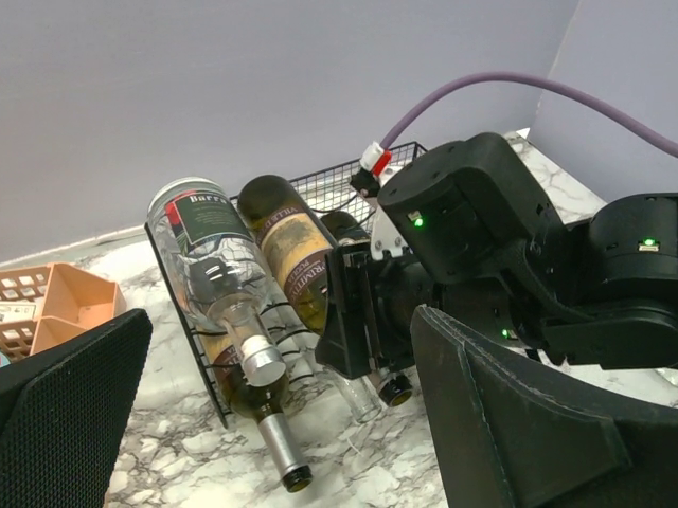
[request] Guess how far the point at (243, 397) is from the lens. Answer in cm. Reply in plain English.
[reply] From the viewpoint of this photo, the point at (243, 397) is 45.5 cm away.
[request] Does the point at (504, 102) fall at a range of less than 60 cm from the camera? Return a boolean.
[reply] False
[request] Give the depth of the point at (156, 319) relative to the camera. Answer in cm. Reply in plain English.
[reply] The point at (156, 319) is at a depth of 58.4 cm.
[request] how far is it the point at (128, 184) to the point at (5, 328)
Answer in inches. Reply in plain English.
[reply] The distance from the point at (128, 184) to the point at (5, 328) is 10.3 in.
